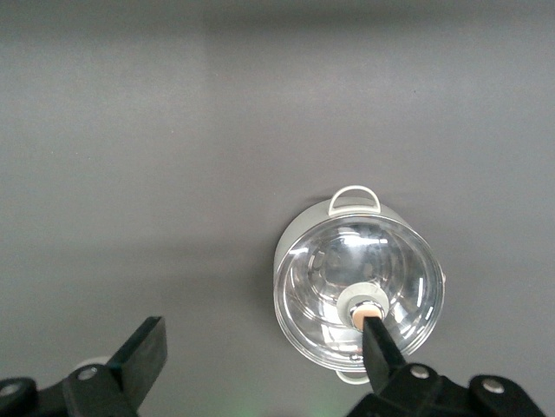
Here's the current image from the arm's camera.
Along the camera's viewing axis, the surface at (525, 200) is 57 centimeters out.
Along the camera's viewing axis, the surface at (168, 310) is 63 centimeters out.
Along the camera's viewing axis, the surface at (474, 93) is 54 centimeters out.
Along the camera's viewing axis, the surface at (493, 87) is 54 centimeters out.
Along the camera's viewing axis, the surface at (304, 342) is 49 centimeters out.
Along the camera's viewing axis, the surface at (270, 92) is 54 centimeters out.
